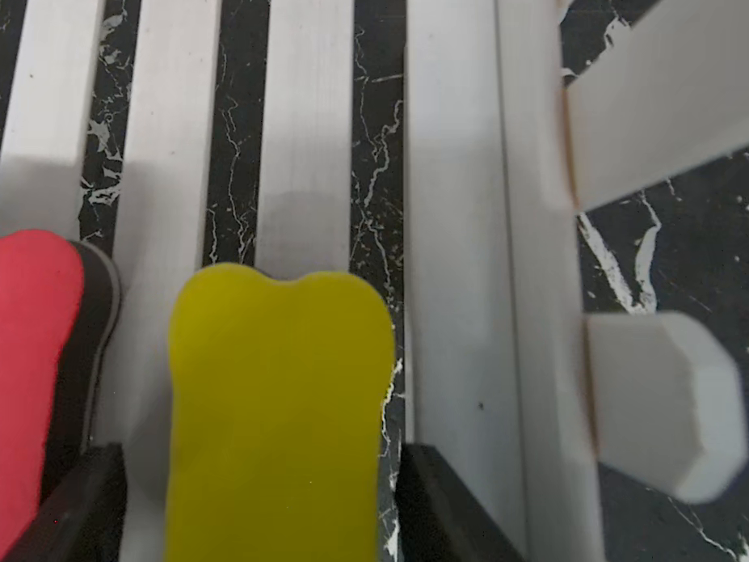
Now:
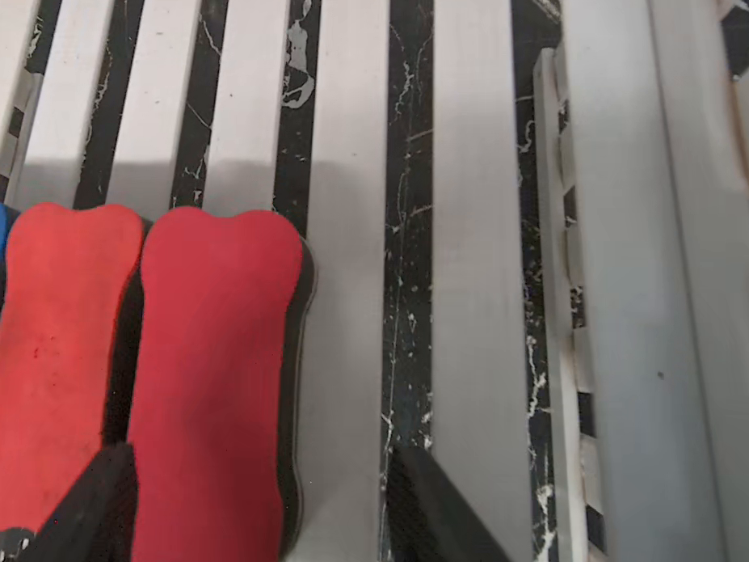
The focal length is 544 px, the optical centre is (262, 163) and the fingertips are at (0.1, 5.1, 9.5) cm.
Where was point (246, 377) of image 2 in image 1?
[5, 442]
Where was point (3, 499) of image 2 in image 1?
out of view
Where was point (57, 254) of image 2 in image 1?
out of view
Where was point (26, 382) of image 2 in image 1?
out of view
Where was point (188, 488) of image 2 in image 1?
out of view
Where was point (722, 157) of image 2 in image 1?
[549, 172]
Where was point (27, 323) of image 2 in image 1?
out of view
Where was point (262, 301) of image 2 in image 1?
[31, 345]
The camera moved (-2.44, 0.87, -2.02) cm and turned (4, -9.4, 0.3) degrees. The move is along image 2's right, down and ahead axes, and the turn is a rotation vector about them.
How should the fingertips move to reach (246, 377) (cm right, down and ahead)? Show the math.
Same point in image 1: (5, 442)
Lens distortion: small
Corrected for the turn = (5, 442) rotated by (-4, 9.4, -0.3) degrees = (101, 474)
Shift in x = 101 - 246 = -145 px
Pixels from centre = 101 - 262 = -161 px
Depth = (focal length × move right - pixels from centre × move ahead) / shift = (544 × (-2.44) - (-161) × (-2.02)) / (-145) = (-1327.36 - 325.22) / (-145) = -1652.58 / (-145) = 11.4 cm
Right of the camera ≈ -0.3 cm
Down from the camera ≈ 4.2 cm
Offset = (right, down, depth) - fingertips = (-0.3, 4.2, 11.4) - (0.1, 5.1, 9.5) = (-0.4, -0.9, 1.9) cm
Between the fingers? no
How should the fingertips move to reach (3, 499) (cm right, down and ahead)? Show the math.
Same point in image 1: out of view, so can't triangulate
Depth by eye ≈ 11.9 cm
Right of the camera ≈ -5.7 cm
Down from the camera ≈ 6.9 cm
Offset = (right, down, depth) - fingertips = (-5.7, 6.9, 11.9) - (0.1, 5.1, 9.5) = (-5.8, 1.8, 2.4) cm
Between the fingers? no
